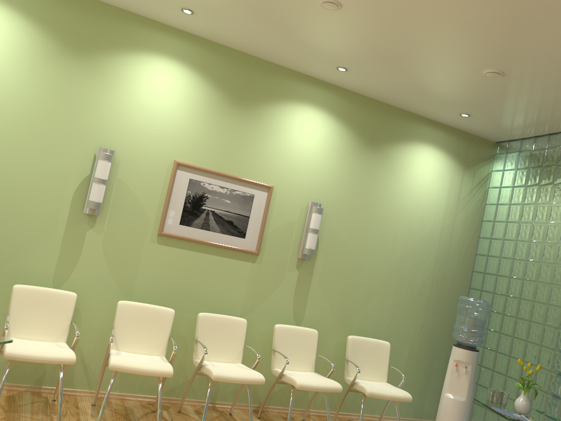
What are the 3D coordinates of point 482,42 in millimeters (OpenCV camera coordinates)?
(1464, -1222, 4050)

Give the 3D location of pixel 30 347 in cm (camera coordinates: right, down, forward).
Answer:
(-182, 100, 413)

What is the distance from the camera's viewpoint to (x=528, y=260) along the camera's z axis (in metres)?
5.74

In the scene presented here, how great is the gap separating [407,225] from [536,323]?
162 centimetres

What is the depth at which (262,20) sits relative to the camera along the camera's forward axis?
4527mm

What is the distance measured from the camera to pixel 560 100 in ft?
15.9

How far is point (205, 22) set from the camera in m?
4.84

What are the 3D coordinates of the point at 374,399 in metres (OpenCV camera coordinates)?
(1.01, 2.04, 6.01)

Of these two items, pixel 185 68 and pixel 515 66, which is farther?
pixel 185 68

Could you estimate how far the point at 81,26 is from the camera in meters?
4.81

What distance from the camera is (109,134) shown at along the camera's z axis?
491cm

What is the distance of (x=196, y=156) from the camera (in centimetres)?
522

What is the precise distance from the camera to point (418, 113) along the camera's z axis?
20.1ft

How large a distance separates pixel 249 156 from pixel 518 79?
2473 millimetres

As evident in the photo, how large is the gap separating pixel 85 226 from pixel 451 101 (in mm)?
3619

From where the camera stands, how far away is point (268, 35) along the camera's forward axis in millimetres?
4822

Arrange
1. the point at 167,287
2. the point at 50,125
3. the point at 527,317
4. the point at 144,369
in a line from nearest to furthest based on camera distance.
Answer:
the point at 144,369 → the point at 50,125 → the point at 167,287 → the point at 527,317

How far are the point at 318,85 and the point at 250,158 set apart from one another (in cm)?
106

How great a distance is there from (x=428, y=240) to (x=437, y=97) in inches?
64.5

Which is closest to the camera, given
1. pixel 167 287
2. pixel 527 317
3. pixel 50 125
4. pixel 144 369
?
pixel 144 369

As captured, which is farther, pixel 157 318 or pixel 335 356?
pixel 335 356

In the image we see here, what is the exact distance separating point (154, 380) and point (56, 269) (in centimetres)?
132

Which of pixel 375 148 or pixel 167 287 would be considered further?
pixel 375 148
